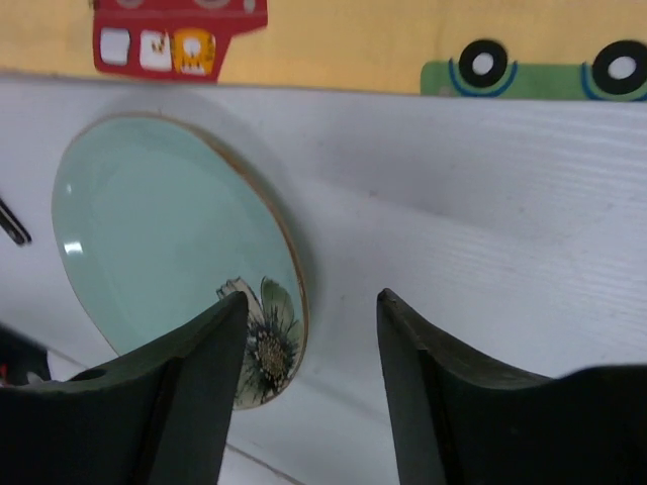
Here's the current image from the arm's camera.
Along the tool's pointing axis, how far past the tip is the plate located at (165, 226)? 3.7 inches
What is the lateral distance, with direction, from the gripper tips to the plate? 3.8 inches to the left
